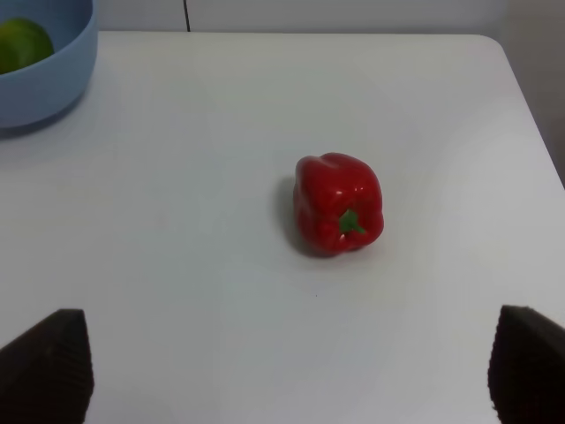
point (x=181, y=291) camera distance: 43 cm
which nearer point (x=82, y=337) or point (x=397, y=358): point (x=82, y=337)
point (x=461, y=336) z-depth: 40 cm
point (x=282, y=98) depth estimate: 59 cm
point-to-point distance point (x=461, y=336)–point (x=282, y=98): 32 cm
sensor-to-point (x=387, y=32) distance: 66 cm
point (x=429, y=47) to point (x=181, y=291) straight line: 43 cm
Euclidean distance point (x=397, y=358) to point (x=387, y=32): 43 cm
